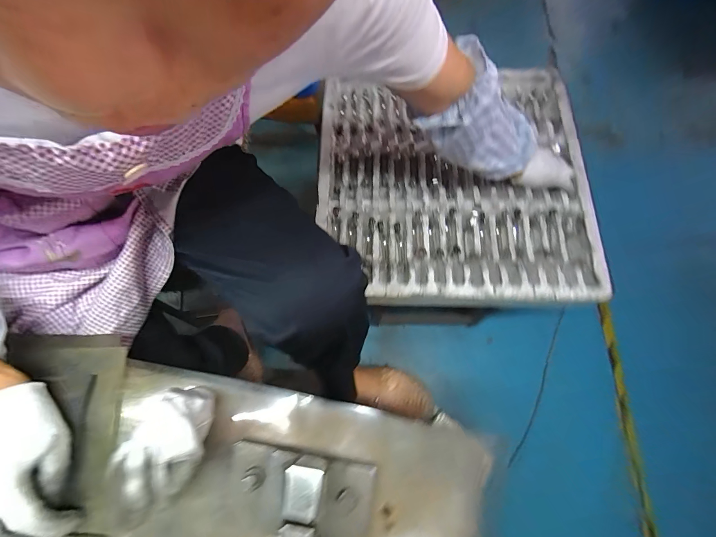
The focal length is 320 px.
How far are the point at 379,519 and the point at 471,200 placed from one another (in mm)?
545

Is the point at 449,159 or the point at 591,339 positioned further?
the point at 591,339

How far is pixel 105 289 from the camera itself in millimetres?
386

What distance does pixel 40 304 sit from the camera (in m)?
0.374

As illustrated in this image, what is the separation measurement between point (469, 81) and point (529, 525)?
145.4 cm

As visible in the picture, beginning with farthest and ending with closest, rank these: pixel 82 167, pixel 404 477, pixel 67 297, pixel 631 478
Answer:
pixel 631 478 > pixel 67 297 > pixel 404 477 > pixel 82 167

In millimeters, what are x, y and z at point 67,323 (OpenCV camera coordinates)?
(-351, 66, 384)

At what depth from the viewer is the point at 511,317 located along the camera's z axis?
1.113 metres

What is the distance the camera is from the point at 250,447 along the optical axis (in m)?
0.290

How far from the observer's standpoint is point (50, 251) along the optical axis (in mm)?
348

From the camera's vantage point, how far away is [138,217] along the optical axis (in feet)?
1.239

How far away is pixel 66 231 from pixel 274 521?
14.48 inches

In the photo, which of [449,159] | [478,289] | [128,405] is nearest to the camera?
[128,405]

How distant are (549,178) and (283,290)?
562mm

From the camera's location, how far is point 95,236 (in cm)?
36.4

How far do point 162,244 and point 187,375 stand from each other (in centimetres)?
17.0

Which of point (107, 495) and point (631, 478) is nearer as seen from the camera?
point (107, 495)

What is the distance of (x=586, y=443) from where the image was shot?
1096 millimetres

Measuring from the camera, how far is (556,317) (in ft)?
3.424

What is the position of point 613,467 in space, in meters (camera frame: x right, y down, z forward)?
(0.832, 0.650, 1.037)

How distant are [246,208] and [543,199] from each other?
57.3cm

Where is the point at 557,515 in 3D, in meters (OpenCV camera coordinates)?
(0.693, 0.859, 1.104)

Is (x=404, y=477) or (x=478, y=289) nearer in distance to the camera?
(x=404, y=477)
